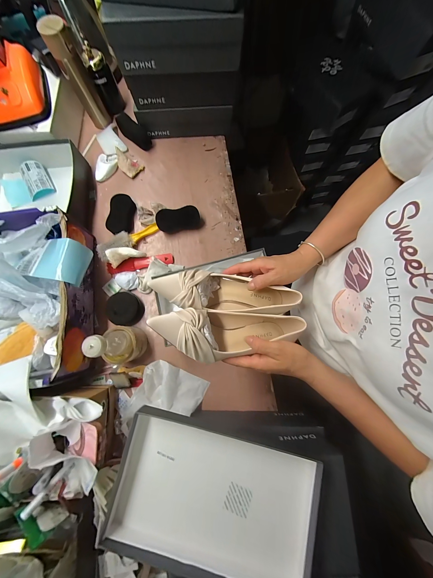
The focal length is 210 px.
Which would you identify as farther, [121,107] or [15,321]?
[121,107]

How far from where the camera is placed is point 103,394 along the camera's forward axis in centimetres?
49.7

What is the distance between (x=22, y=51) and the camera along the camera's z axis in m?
0.56

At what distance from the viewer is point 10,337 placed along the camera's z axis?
1.505 feet

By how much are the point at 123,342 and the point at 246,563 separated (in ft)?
1.42

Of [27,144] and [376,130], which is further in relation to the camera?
[376,130]

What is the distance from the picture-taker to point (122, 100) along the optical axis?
0.71 m

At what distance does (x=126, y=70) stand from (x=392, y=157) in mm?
619

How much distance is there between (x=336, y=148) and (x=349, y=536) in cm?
120.5

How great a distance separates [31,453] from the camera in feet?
1.28

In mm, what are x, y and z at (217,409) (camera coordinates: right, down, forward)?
(3, 312, 533)

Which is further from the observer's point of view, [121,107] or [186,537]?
[121,107]

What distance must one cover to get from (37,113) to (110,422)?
2.782ft

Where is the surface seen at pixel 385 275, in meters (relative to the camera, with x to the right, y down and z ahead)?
(0.179, -0.015, 0.218)

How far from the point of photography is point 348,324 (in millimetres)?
274

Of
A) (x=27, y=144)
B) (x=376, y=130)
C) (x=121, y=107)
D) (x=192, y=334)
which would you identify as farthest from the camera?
(x=376, y=130)

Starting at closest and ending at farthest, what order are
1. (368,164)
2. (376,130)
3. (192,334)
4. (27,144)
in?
1. (192,334)
2. (27,144)
3. (376,130)
4. (368,164)

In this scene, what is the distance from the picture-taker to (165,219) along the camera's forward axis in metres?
0.60

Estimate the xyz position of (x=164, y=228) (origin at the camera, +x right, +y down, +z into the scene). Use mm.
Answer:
(-153, -179, 607)

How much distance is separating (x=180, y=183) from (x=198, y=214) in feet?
0.49

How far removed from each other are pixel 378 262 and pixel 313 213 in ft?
4.52

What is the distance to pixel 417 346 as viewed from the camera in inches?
7.45

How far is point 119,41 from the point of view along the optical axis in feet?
1.45
